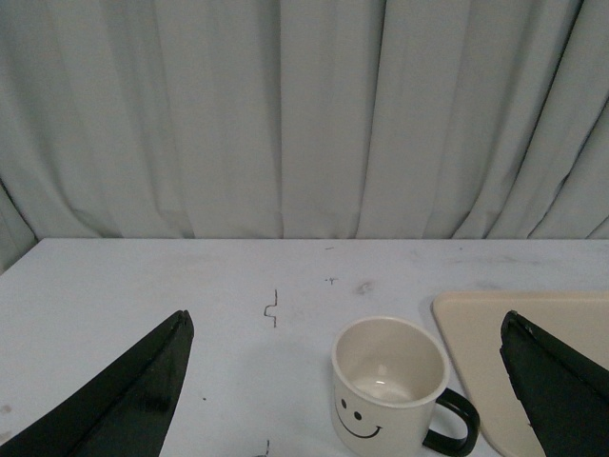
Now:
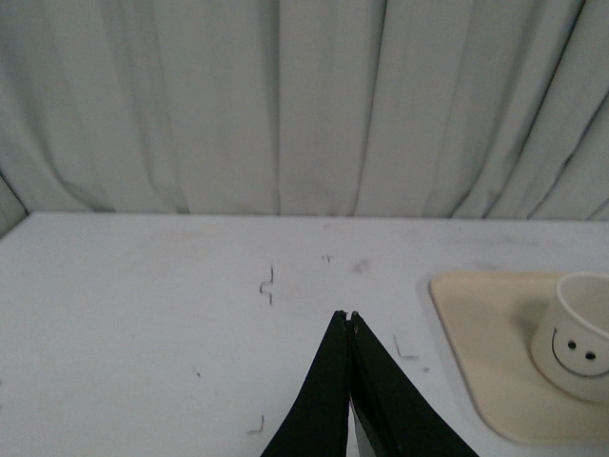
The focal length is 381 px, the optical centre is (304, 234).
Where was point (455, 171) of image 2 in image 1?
[454, 193]
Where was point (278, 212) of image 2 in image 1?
[281, 236]
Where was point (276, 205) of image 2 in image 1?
[279, 228]
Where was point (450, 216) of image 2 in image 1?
[451, 237]
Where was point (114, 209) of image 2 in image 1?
[121, 235]
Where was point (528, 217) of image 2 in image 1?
[529, 236]
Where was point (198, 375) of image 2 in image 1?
[204, 399]
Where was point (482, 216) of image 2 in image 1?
[483, 236]
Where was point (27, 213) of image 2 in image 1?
[36, 240]
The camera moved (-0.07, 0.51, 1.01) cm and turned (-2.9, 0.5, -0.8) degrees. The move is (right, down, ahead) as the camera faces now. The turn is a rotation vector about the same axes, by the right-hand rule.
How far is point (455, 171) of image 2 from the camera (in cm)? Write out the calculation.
In image 1: (454, 193)
Lens distortion: small
Without the rotation = (454, 193) rotated by (2.9, -0.5, 0.8) degrees = (452, 176)
Disparity in y = 176 - 171 = 5 px, too small to triangulate
Depth by eye ≈ 56.0 cm
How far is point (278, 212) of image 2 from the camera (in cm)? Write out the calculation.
In image 1: (281, 236)
Lens distortion: small
Without the rotation = (281, 236) rotated by (2.9, -0.5, 0.8) degrees = (278, 216)
Disparity in y = 216 - 212 = 4 px, too small to triangulate
Depth by eye ≈ 59.9 cm
